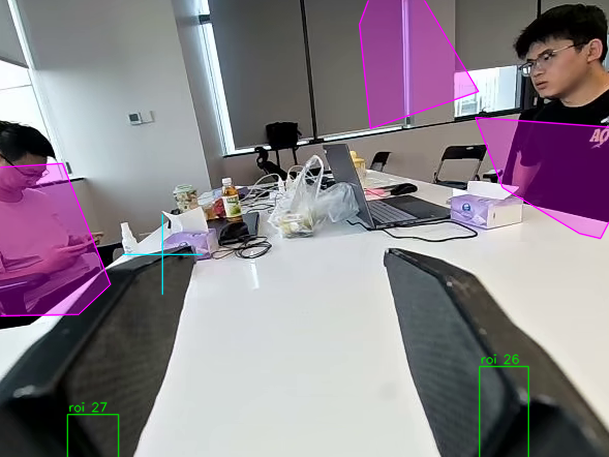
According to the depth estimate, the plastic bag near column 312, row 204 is 843 mm from the camera.
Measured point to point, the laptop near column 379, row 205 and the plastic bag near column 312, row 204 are 307 mm apart.
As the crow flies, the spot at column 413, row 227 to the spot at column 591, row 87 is 637 mm.
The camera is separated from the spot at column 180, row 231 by 781 mm.
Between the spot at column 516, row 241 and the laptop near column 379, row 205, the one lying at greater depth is the laptop near column 379, row 205.
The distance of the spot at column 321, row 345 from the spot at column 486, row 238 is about 480 mm.
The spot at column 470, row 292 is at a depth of 65 mm.
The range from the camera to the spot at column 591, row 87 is 875 mm.
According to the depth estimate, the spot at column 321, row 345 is 406 mm from the camera.
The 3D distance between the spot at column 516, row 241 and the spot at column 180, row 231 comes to 754 mm.
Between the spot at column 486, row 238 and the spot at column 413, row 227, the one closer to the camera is the spot at column 486, row 238.
